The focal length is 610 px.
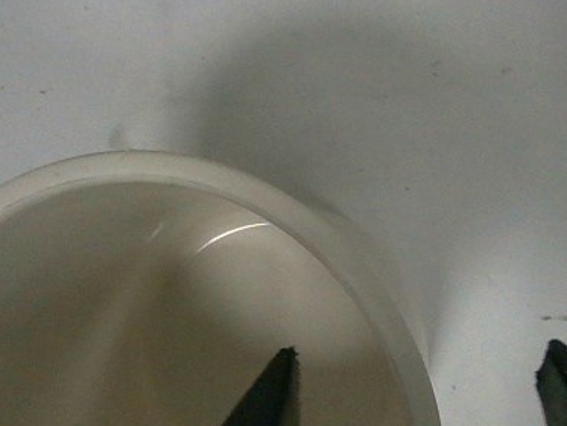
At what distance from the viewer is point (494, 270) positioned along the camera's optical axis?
160 millimetres

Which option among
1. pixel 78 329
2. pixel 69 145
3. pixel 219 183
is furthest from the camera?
pixel 69 145

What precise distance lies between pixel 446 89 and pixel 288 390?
107mm

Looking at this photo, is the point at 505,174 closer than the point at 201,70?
Yes

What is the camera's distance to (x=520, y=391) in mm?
158

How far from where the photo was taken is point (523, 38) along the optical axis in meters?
0.16

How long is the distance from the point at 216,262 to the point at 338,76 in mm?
64

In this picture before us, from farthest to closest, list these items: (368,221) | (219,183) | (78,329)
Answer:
(368,221) → (78,329) → (219,183)

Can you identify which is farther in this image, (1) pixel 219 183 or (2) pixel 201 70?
(2) pixel 201 70

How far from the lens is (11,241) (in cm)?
10.8

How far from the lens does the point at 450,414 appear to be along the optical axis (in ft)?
0.53

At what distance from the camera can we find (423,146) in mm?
166

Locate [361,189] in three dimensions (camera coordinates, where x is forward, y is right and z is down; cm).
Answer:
(17.0, 2.2, -0.7)

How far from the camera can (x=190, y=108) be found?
0.18 m

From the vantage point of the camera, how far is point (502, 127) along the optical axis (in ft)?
0.53

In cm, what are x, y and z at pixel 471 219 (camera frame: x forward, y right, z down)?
(16.2, 5.2, 0.2)

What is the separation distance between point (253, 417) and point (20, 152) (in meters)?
0.14

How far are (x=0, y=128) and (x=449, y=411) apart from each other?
16.0 centimetres

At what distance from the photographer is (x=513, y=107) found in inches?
6.32

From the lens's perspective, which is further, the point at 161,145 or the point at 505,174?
the point at 161,145

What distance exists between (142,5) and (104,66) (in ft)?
0.07

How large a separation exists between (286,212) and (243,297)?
9.1cm

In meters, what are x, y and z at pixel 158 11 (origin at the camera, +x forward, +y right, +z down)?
(0.186, -0.037, -0.060)
